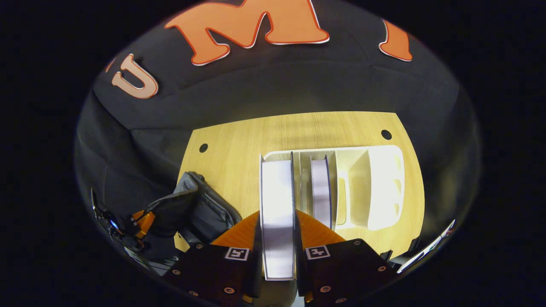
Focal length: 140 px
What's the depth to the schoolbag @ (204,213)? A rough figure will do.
about 43 centimetres
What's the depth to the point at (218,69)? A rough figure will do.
about 30 centimetres
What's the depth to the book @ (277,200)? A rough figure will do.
about 13 centimetres
